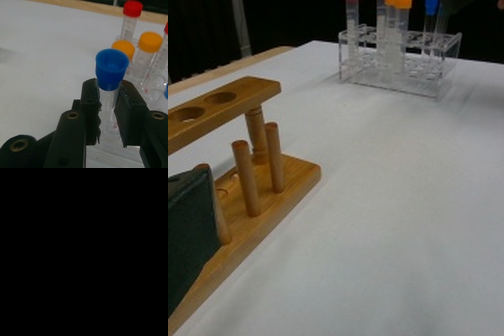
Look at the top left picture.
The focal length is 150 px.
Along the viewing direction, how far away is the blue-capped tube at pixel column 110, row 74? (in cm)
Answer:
6.6 centimetres
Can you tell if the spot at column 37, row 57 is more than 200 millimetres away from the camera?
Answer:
yes
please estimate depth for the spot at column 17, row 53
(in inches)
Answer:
12.1 inches
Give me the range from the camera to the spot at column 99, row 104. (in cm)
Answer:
8.3 centimetres
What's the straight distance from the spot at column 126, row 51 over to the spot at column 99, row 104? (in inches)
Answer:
2.6 inches
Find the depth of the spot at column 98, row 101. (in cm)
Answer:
8.2 centimetres
